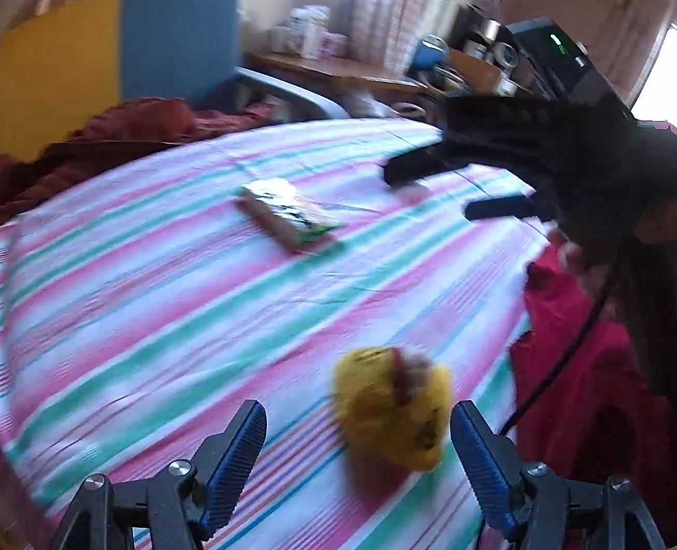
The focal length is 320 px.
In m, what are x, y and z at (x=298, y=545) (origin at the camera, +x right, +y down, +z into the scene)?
(-0.023, 0.136, 0.118)

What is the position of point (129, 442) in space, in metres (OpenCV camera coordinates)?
(-0.124, 0.091, 0.136)

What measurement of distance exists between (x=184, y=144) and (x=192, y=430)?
1.383 ft

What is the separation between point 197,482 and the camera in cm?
6.3

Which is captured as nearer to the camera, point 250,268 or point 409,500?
point 409,500

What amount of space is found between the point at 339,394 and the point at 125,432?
0.434 ft

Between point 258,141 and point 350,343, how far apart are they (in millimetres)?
346

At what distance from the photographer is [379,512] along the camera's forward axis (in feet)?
0.455

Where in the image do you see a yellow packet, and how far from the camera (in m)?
(393, 412), 0.148 m

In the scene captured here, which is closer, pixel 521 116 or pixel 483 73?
pixel 521 116

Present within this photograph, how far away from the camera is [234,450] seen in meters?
0.079

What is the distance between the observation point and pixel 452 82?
1432 mm

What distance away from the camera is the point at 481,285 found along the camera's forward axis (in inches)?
11.80

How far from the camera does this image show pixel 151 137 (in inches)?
16.53

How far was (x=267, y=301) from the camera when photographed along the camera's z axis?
0.767 ft

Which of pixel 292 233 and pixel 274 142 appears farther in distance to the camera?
pixel 274 142

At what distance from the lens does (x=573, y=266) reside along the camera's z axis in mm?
135

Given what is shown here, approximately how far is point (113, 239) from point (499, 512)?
13.05 inches
